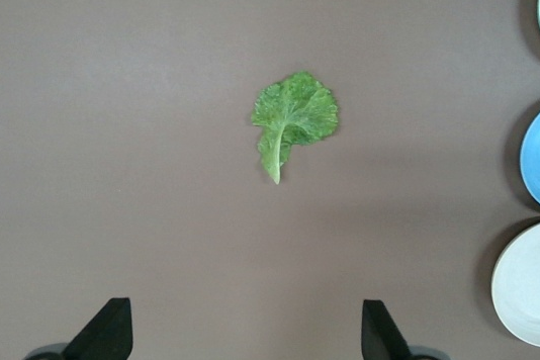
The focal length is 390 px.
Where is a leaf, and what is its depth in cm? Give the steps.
Location: (295, 109)
Edges: (258, 147), (323, 87)
Span in the image = √((323 − 258)² + (147 − 87)²) = 88 px
Actual span ≈ 13.8 cm
Distance = focal length × actual span / span in the image = 390 × 13.8 / 88 = 61.2 cm
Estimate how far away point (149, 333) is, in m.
0.693
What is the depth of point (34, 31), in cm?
60.6
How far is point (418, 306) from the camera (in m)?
0.668
